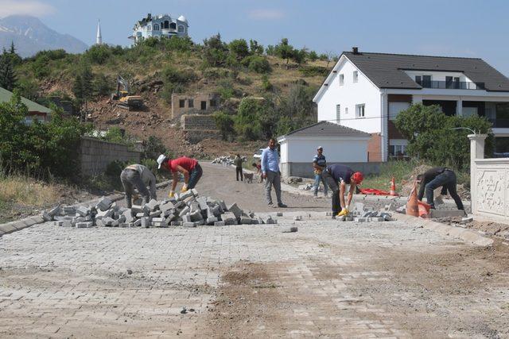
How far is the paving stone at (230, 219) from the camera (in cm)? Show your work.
Endpoints: (221, 218), (236, 218)
True size ≈ 33.7 cm
Apparent size = 236 - 221 = 15 px
Focal length ≈ 610 px
Distance = focal length * true size / apparent size = 610 * 33.7 / 15 = 1370.5 cm
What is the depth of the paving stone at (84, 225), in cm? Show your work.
Endpoints: (75, 224), (93, 224)
True size ≈ 38.8 cm
Apparent size = 93 - 75 = 18 px
Distance = focal length * true size / apparent size = 610 * 38.8 / 18 = 1314.9 cm
